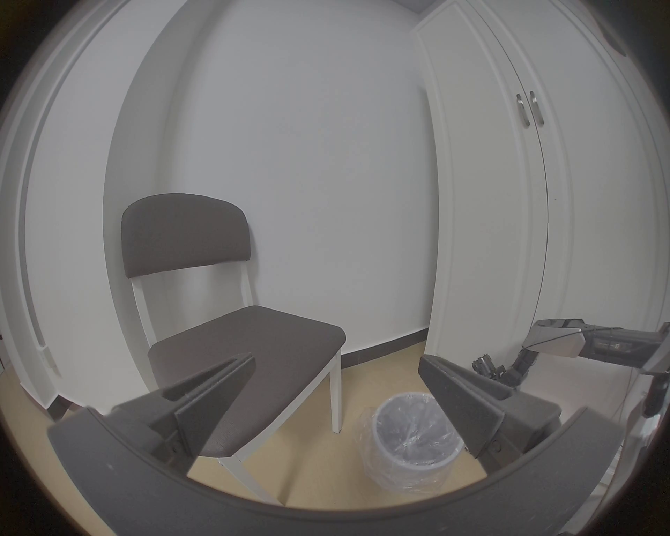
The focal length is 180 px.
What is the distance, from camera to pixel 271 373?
28.0cm

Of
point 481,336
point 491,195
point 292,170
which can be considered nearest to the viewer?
point 491,195

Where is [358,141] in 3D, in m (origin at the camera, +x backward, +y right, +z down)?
(-0.683, 0.101, -0.557)

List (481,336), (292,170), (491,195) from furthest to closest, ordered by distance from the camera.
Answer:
1. (292,170)
2. (481,336)
3. (491,195)

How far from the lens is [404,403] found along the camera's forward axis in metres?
0.418

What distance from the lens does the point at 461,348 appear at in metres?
0.572

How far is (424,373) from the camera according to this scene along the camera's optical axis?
0.077 metres

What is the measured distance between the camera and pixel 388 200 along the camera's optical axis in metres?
0.785

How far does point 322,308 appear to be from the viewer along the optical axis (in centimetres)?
76.9

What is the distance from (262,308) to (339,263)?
14.06 inches

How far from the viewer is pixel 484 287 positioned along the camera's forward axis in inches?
19.11

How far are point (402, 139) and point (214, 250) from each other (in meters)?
0.955

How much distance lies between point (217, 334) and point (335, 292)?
1.614 feet

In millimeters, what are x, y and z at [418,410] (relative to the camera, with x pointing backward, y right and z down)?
(-413, 243, 414)

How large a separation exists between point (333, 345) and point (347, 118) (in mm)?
871

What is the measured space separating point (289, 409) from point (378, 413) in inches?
9.38

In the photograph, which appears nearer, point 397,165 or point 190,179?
point 190,179

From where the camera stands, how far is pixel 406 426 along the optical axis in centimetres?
40.9

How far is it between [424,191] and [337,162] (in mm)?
498

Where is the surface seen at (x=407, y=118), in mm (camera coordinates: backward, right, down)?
(-743, 384, -797)

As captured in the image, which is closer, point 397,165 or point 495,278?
point 495,278

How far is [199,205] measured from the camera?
1.392ft

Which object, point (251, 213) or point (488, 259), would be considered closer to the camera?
point (488, 259)
